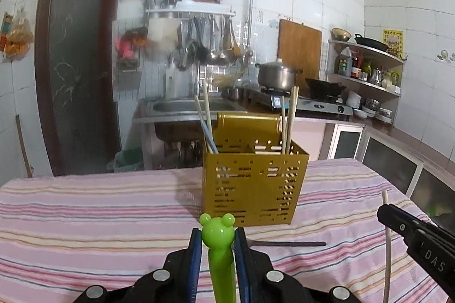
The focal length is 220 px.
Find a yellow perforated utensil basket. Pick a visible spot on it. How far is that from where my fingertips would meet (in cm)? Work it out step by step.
Where the fingertips would meet: pixel (216, 238), depth: about 13.1 cm
Yellow perforated utensil basket: pixel (251, 181), depth: about 31.0 cm
Forward = object depth - fingertip depth = 31.0 - 13.1 = 17.9 cm
Right of the fingertips: about 4.9 cm
Down from the fingertips: about -3.4 cm
Straight-line distance = sqrt(forward^2 + right^2 + down^2) = sqrt(17.9^2 + 4.9^2 + (-3.4)^2) = 18.9 cm
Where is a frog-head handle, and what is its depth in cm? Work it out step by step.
Location: (218, 231)
Opposite edges: (201, 231), (234, 231)
Size in pixels = 234 - 201 = 33 px
Real size: about 1.7 cm
Depth = focal length * real size / size in pixels = 220 * 1.7 / 33 = 11.3 cm
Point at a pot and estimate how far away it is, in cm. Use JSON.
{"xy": [275, 75], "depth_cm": 116.8}
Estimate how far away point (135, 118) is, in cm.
92.0
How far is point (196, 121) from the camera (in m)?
1.05
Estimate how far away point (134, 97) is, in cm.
137.6
